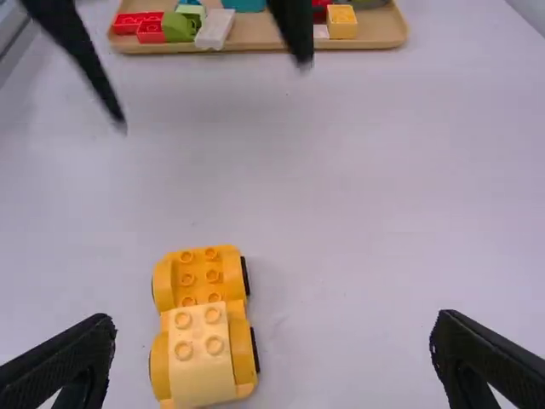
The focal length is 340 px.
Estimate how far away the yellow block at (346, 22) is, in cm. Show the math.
Actual size ~ 3.6 cm
Edge pixels: (327, 22), (357, 22)
Apparent size = 357 - 327 = 30 px
Depth = focal length * actual size / apparent size = 340 * 3.6 / 30 = 40.8 cm
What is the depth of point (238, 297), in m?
0.21
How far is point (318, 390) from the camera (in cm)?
19.6
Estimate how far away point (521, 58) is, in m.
0.40
